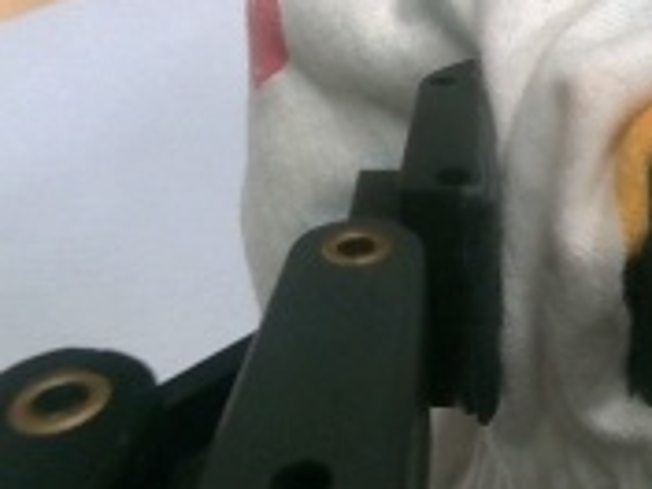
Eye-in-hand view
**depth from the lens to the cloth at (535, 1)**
4 in from the camera.

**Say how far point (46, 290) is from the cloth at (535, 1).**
8 in or so.

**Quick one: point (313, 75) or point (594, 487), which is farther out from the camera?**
Point (313, 75), it's more distant.

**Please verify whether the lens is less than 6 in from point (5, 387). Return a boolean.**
True

